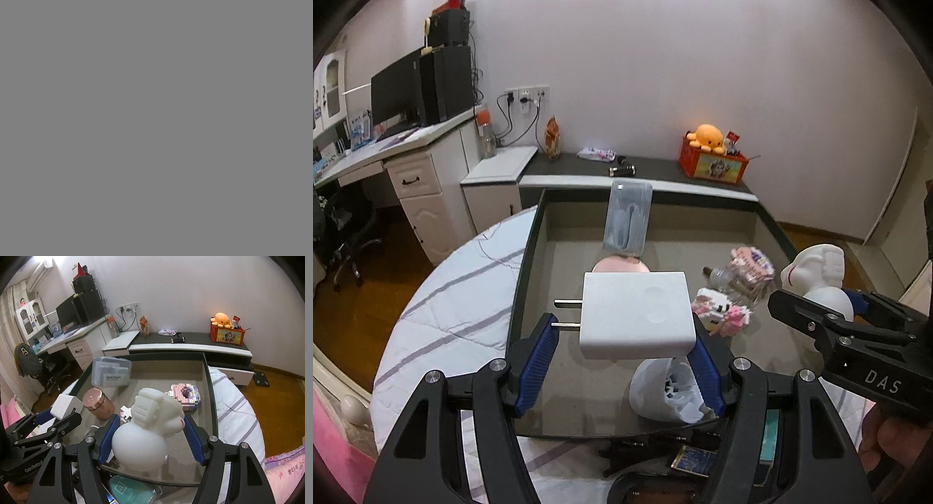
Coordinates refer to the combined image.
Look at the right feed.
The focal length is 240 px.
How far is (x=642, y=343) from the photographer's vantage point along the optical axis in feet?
0.299

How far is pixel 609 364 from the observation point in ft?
0.579

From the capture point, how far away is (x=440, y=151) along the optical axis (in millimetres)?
703

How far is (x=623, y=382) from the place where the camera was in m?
0.166

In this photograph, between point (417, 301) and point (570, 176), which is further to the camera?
point (570, 176)

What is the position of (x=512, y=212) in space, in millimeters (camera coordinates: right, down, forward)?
(-497, -203, 1049)

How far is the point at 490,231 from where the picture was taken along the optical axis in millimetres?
273

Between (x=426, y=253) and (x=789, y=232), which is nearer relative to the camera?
(x=426, y=253)

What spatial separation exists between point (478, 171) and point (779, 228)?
120.3 cm

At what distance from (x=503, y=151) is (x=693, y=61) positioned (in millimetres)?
1120

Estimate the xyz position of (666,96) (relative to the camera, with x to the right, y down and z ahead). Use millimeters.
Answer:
(252, -821, 1022)

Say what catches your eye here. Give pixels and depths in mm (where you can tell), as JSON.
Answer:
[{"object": "clear bottle", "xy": [731, 283]}, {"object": "white bag", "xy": [661, 391], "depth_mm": 119}, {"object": "white plug block", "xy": [634, 313], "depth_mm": 99}]

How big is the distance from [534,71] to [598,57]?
0.329m

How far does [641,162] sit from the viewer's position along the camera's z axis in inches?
47.05

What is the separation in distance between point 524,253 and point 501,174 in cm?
97.3

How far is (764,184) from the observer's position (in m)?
1.383

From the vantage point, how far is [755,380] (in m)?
0.062

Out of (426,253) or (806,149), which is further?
(806,149)
